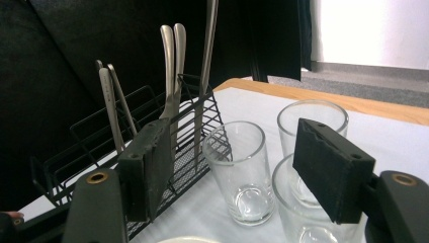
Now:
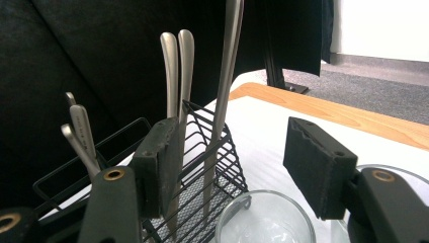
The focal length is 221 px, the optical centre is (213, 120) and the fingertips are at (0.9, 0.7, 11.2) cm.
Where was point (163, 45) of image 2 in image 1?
[162, 34]
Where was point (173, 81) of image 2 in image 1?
[170, 61]
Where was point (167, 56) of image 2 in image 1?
[165, 42]
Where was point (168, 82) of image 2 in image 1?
[166, 62]
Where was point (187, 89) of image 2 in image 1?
[181, 66]
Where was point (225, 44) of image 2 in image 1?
[206, 32]
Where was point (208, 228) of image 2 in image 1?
[199, 169]
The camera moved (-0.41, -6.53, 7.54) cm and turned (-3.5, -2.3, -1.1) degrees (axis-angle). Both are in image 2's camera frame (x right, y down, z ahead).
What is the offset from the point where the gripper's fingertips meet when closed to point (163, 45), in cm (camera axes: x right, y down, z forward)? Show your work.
Same point in image 1: (162, 34)
Lens distortion: small
Without the rotation = (162, 34) rotated by (3.5, 2.3, 1.1) degrees = (172, 18)
Shift in y = 18 - 45 = -27 px
Pixels from centre = 18 - 120 = -102 px
Depth = (focal length * move down - pixels from centre * move ahead) / shift = (221 * (-6.53) - (-102) * 7.54) / (-27) = (-1443.13 - (-769.08)) / (-27) = -674.05 / (-27) = 25.0 cm
Right of the camera ~ -5.7 cm
Down from the camera ~ -8.6 cm
Offset = (right, down, depth) - fingertips = (-5.7, -8.6, 25.0) - (0.9, 0.7, 11.2) = (-6.6, -9.3, 13.8) cm
Would the fingertips close on that exact spot? no
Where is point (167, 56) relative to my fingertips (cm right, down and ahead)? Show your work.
Same point in image 1: (165, 42)
Lens distortion: small
Without the rotation = (165, 42) rotated by (3.5, 2.3, 1.1) degrees = (175, 26)
Shift in y = 26 - 56 = -30 px
Pixels from centre = 26 - 120 = -94 px
Depth = (focal length * move down - pixels from centre * move ahead) / shift = (221 * (-6.53) - (-94) * 7.54) / (-30) = (-1443.13 - (-708.76)) / (-30) = -734.37 / (-30) = 24.5 cm
Right of the camera = (x - centre x) * depth / focal length = (167 - 213) * 24.5 / 221 = -5.1 cm
Down from the camera = (y - centre y) * depth / focal length = (56 - 120) * 24.5 / 221 = -7.1 cm
Offset = (right, down, depth) - fingertips = (-5.1, -7.1, 24.5) - (0.9, 0.7, 11.2) = (-6.0, -7.8, 13.3) cm
Would the fingertips close on that exact spot? no
